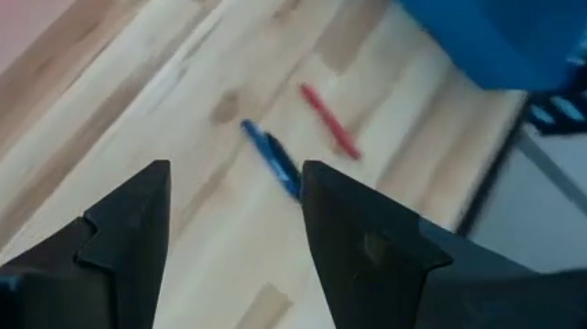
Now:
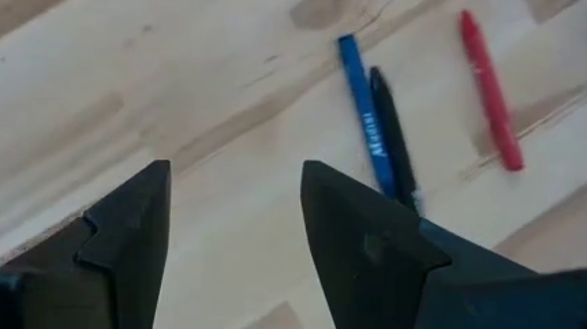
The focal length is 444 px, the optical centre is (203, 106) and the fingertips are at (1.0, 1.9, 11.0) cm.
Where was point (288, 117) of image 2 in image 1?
[228, 180]
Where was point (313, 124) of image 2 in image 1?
[243, 179]
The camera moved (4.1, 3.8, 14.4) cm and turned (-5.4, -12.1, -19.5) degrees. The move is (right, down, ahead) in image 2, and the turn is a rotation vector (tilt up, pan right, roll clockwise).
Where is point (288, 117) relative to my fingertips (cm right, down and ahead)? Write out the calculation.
Same point in image 1: (228, 180)
Lens distortion: small
Without the rotation = (228, 180) rotated by (5.4, 12.1, 19.5) degrees = (302, 160)
Disparity in y = 160 - 117 = 43 px
Pixels from centre = 160 - 106 = 54 px
Depth = (focal length · move down - pixels from centre · move ahead) / disparity = (444 · 3.8 - 54 · 14.4) / 43 = (1687.2 - 777.6) / 43 = 909.6 / 43 = 21.2 cm
Right of the camera = (x - centre x) · depth / focal length = (288 - 203) · 21.2 / 444 = 4.1 cm
Down from the camera = (y - centre y) · depth / focal length = (117 - 106) · 21.2 / 444 = 0.5 cm
Offset = (right, down, depth) - fingertips = (4.1, 0.5, 21.2) - (1.0, 1.9, 11.0) = (3.1, -1.4, 10.2) cm
Between the fingers? no
